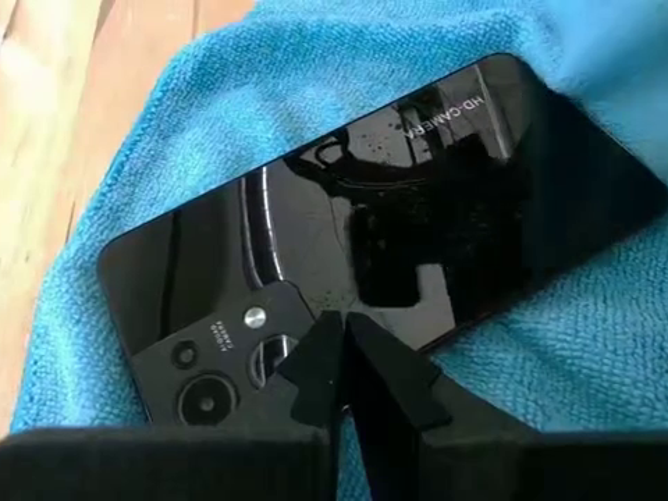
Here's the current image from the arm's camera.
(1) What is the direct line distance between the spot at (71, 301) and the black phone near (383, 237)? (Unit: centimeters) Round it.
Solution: Approx. 9 centimeters
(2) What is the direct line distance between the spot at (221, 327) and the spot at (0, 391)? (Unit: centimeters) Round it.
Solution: Approx. 7 centimeters
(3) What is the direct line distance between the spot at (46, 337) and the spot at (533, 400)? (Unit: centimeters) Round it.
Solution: Approx. 13 centimeters
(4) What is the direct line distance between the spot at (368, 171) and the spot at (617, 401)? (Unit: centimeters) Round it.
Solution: Approx. 9 centimeters
